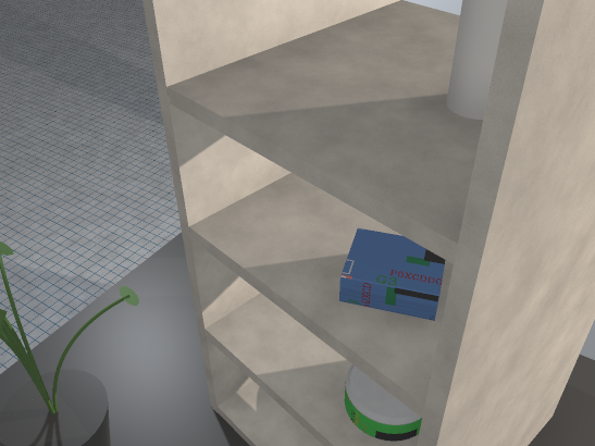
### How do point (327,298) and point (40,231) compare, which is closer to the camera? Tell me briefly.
Closer: point (327,298)

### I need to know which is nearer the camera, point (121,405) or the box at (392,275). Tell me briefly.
the box at (392,275)

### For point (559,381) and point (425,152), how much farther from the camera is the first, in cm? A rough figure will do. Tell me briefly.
Looks like 28 centimetres.

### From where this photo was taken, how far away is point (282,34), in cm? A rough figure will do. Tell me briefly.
It's roughly 55 centimetres from the lens.

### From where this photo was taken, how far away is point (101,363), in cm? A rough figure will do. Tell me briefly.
Point (101,363) sits about 83 centimetres away.

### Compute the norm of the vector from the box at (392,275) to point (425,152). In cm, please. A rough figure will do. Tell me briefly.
It comes to 12 centimetres.

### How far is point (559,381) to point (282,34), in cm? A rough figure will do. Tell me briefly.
Somewhere around 49 centimetres.

